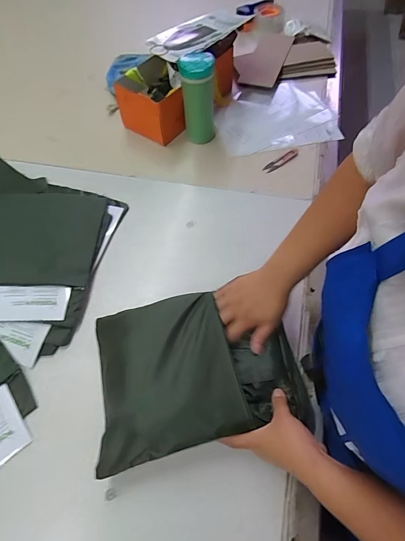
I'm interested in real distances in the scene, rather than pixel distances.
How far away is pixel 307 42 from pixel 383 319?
4.055ft

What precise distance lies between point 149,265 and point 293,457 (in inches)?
16.26

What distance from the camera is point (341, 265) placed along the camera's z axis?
31.3cm

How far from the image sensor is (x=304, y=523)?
0.44 m

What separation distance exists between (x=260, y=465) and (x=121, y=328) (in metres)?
0.29

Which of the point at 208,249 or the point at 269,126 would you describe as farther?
the point at 269,126

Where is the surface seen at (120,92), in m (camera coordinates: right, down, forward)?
(-0.198, -0.428, 0.805)

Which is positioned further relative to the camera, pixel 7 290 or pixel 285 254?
pixel 7 290

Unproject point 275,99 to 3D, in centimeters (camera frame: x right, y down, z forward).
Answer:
(21.3, -49.9, 97.5)

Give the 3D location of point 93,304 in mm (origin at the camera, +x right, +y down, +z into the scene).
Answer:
(-200, 61, 613)

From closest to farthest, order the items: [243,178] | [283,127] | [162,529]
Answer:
[162,529] < [243,178] < [283,127]

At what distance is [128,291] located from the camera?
2.092 ft

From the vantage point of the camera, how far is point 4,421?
0.52 meters

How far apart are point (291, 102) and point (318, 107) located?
79mm

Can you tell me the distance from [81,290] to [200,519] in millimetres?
410

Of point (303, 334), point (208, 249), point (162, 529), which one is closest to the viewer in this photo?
point (162, 529)

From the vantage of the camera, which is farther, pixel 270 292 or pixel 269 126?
pixel 269 126

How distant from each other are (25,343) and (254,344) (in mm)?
392

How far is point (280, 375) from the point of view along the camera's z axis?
18.97 inches

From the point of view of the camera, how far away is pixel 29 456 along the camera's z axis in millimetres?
498

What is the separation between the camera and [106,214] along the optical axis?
723 millimetres

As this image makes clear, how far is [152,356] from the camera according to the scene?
1.659 ft

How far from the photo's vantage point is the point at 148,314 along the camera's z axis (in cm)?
56.2
